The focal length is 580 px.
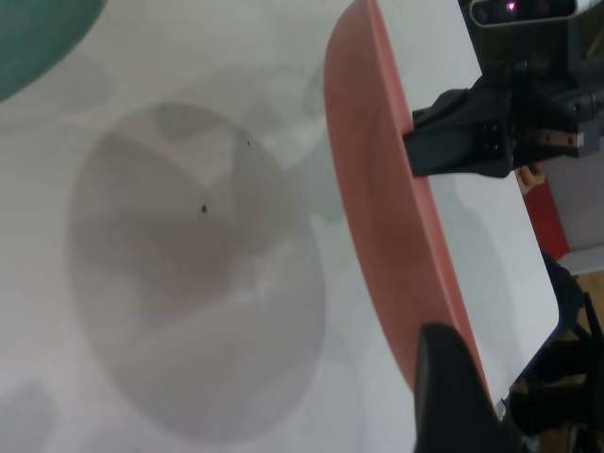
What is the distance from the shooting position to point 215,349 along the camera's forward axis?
25.5 cm

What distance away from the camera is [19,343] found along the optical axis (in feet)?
0.69

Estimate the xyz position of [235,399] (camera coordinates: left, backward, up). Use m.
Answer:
(0.033, -0.256, -0.073)

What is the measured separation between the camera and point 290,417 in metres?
0.27

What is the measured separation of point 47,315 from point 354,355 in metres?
0.15

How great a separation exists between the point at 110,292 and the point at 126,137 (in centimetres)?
6.7

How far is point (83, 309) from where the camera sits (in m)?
0.23

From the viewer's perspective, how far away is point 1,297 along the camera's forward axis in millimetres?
208

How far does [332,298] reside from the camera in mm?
299

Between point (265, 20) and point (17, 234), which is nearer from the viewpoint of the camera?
point (17, 234)

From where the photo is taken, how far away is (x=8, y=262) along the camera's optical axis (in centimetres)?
21.2

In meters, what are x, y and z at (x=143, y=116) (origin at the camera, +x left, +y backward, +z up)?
(0.072, -0.255, 0.052)

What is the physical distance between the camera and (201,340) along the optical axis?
25.2cm

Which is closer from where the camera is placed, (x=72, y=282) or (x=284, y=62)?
(x=72, y=282)

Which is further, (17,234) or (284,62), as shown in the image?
(284,62)

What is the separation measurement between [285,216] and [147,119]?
8.0 centimetres

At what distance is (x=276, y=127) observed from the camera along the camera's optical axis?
29.7cm

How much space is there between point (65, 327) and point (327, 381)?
128mm

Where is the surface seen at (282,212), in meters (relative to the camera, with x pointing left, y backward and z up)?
(0.013, -0.289, 0.011)

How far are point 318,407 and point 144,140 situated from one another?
0.15 meters

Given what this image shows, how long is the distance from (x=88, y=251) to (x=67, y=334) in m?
0.03
